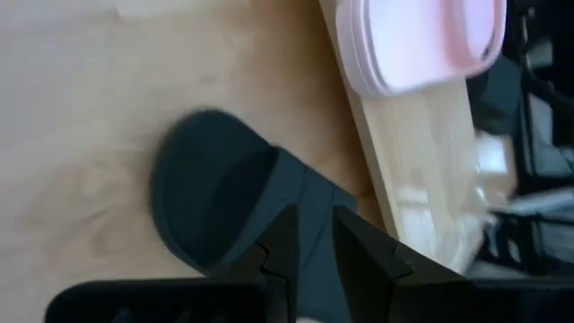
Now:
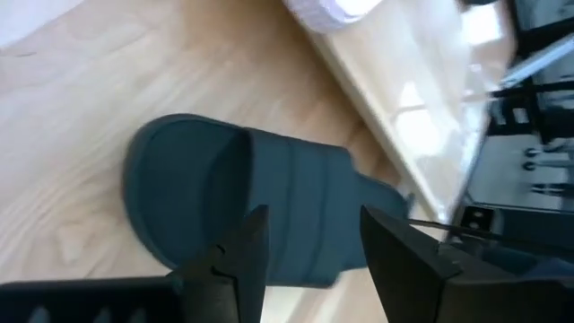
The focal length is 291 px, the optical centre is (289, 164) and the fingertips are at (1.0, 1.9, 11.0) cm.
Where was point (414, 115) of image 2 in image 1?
[418, 210]
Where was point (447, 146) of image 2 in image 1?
[440, 245]
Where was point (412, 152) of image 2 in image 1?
[410, 240]
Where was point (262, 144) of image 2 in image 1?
[283, 162]
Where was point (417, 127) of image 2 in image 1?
[418, 221]
